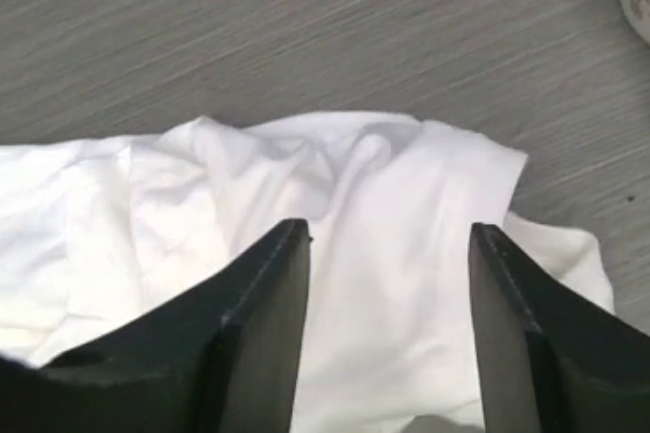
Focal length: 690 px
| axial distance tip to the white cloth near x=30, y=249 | 97 millimeters. |
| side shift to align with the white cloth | Left 178 millimeters. |
